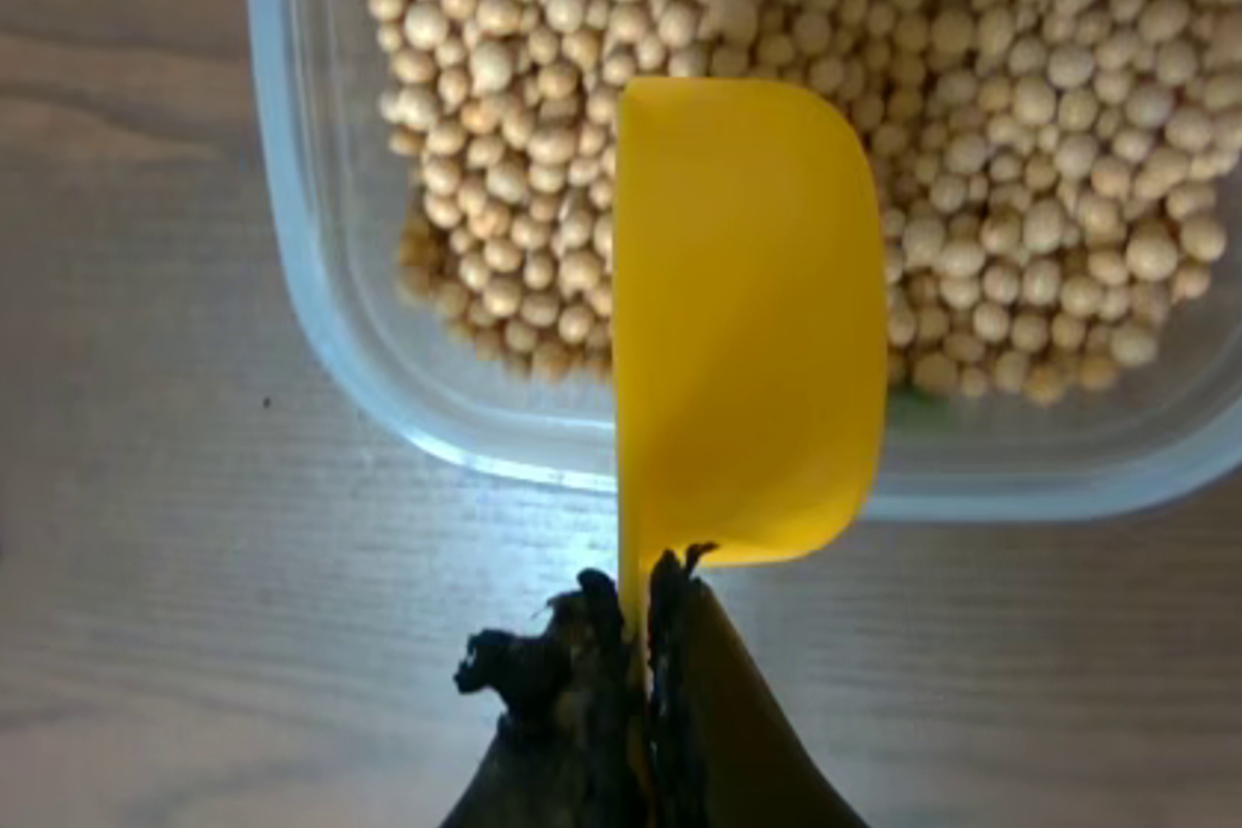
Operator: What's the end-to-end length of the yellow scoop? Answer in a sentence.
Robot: I'd say 5.7 cm.
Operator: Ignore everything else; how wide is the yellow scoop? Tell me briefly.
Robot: The yellow scoop: about 3.2 cm.
